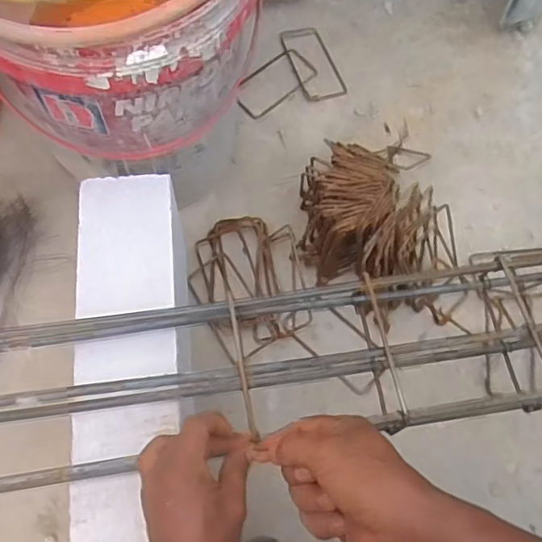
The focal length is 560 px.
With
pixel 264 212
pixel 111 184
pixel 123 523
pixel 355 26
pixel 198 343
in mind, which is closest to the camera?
pixel 123 523

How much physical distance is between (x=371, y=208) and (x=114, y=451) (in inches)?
16.24

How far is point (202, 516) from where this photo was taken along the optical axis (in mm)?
402

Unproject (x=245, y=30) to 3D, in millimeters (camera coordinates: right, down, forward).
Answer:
(-30, -281, 656)

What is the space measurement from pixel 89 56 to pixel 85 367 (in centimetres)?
29.5

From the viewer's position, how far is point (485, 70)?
1.039 meters

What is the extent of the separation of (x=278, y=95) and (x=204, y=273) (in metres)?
0.354

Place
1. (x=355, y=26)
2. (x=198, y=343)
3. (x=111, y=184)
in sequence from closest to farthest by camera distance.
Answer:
(x=111, y=184)
(x=198, y=343)
(x=355, y=26)

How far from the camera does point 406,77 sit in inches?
39.92

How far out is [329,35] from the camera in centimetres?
105.3

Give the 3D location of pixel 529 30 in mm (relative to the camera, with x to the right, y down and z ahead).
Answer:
(499, -464, 1084)

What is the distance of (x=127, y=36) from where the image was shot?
1.645 ft

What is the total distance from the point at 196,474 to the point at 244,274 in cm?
44.1

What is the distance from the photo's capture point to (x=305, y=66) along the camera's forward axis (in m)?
1.006

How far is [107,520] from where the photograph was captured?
507mm

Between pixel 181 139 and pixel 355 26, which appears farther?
pixel 355 26

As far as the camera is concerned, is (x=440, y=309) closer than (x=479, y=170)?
Yes

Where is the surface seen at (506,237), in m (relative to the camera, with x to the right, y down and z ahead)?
(0.374, -0.053, 0.894)

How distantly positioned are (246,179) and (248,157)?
0.128 ft

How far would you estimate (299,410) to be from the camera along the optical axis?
77.6 cm

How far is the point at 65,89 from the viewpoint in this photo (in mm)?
565

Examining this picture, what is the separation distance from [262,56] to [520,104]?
47.8 centimetres

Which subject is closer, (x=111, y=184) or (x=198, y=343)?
(x=111, y=184)
